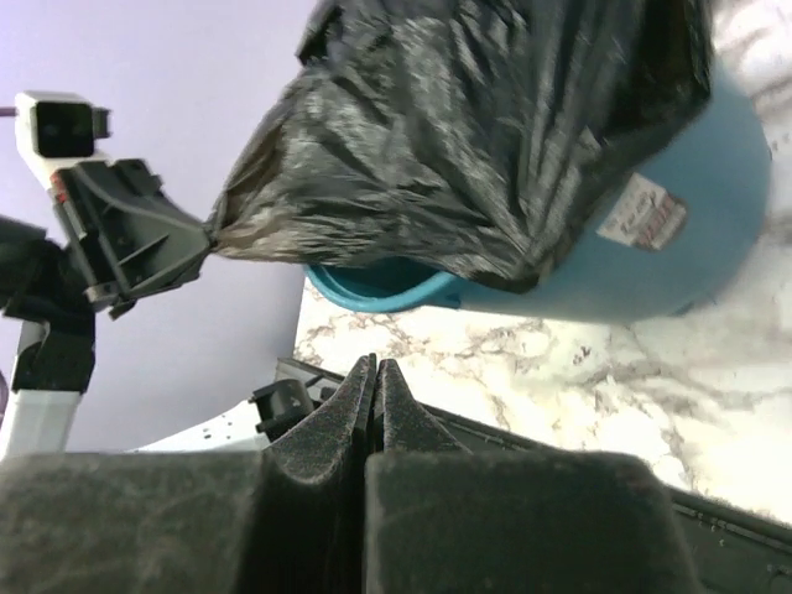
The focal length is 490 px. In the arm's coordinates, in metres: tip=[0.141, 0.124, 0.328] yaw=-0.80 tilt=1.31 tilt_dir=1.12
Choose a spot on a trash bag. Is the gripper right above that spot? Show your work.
Trash bag: pixel (449, 135)
Where the gripper would land: (750, 398)
Offset right in the picture ~ 0.004 m
Offset up in the picture ~ 0.091 m
Picture right, in the arm's axes = (cos(yaw), sin(yaw)) = (cos(-0.80), sin(-0.80)) = (0.697, -0.717)
Picture up, in the arm's axes = (-sin(yaw), cos(yaw)) = (0.717, 0.697)
Move = offset right * picture right + offset up * picture up = 0.004 * (0.697, -0.717) + 0.091 * (0.717, 0.697) = (0.068, 0.061) m
Target = tip + move = (0.141, 0.124) + (0.068, 0.061) = (0.209, 0.185) m
Length of the move = sqrt(0.068**2 + 0.061**2) = 0.091 m
Lined up (within 0.02 m)? 0.091 >= 0.02, so no
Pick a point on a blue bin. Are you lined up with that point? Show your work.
Blue bin: pixel (611, 281)
Where the gripper would land: (750, 398)
Offset right in the picture ~ -0.006 m
Offset up in the picture ~ 0.059 m
Picture right, in the arm's axes = (cos(yaw), sin(yaw)) = (cos(-0.80), sin(-0.80)) = (0.697, -0.717)
Picture up, in the arm's axes = (-sin(yaw), cos(yaw)) = (0.717, 0.697)
Move = offset right * picture right + offset up * picture up = -0.006 * (0.697, -0.717) + 0.059 * (0.717, 0.697) = (0.038, 0.045) m
Target = tip + move = (0.141, 0.124) + (0.038, 0.045) = (0.179, 0.169) m
Length of the move = sqrt(0.038**2 + 0.045**2) = 0.059 m
Lined up (within 0.02 m)? 0.059 >= 0.02, so no
